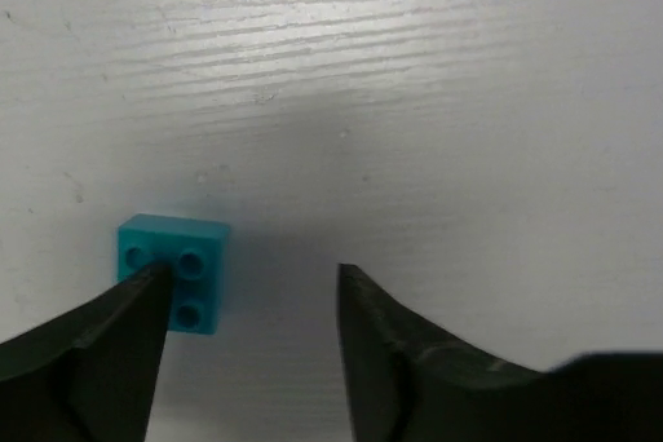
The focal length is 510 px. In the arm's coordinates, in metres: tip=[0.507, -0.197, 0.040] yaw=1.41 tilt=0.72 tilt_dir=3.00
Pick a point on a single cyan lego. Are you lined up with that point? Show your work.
Single cyan lego: at (203, 288)
Going straight down, the gripper lands at: (254, 259)
Gap right in the image ≈ -0.013 m
Gap up in the image ≈ -0.004 m
Image right, in the arm's axes = (cos(yaw), sin(yaw)) = (cos(1.41), sin(1.41)) = (0.160, 0.987)
Image up, in the arm's axes = (-sin(yaw), cos(yaw)) = (-0.987, 0.160)
Move = gap right × image right + gap up × image up = -0.013 × (0.160, 0.987) + (-0.004) × (-0.987, 0.160) = (0.002, -0.013) m
Goal = tip + move = (0.507, -0.197) + (0.002, -0.013) = (0.509, -0.210) m
Length of the move = √(0.002² + (-0.013)²) = 0.013 m
Lined up (within 0.02 m)? 0.013 < 0.02, so yes
